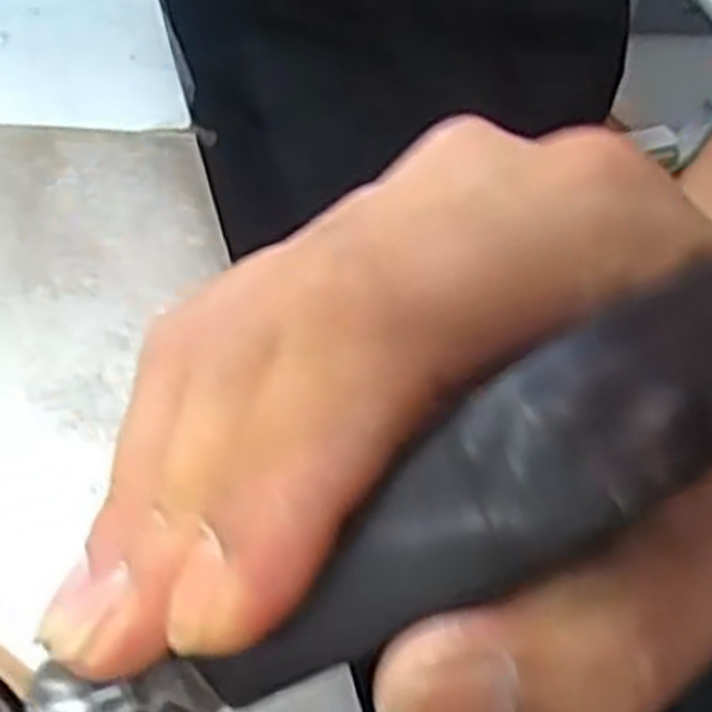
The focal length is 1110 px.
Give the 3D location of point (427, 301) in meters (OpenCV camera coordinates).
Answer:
(0.008, -0.007, 0.141)

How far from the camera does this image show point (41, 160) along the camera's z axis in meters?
0.35

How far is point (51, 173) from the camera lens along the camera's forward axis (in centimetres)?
34.4

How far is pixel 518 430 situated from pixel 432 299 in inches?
0.75

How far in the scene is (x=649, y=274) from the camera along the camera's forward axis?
0.16 m

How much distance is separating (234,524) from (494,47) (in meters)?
0.64

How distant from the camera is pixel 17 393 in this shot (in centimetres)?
28.1

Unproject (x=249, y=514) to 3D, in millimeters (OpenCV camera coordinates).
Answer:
(-14, 20, 141)

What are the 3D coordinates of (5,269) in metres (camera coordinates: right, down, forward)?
(-0.101, -0.025, 0.310)

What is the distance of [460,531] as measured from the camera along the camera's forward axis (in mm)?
141

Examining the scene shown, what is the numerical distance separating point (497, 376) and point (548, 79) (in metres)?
0.66

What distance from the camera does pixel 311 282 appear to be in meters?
0.14

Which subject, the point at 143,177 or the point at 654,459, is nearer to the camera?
the point at 654,459

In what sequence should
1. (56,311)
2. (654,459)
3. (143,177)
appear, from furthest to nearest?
(143,177), (56,311), (654,459)

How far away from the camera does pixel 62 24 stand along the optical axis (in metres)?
0.41

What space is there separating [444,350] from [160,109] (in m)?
0.27

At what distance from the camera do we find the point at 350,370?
0.14 m

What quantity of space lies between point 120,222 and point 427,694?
225mm

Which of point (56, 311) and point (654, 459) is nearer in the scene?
point (654, 459)

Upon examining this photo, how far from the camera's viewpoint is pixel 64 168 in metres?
0.35

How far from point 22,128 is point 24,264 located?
0.07 meters

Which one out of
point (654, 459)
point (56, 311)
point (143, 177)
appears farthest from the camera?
point (143, 177)
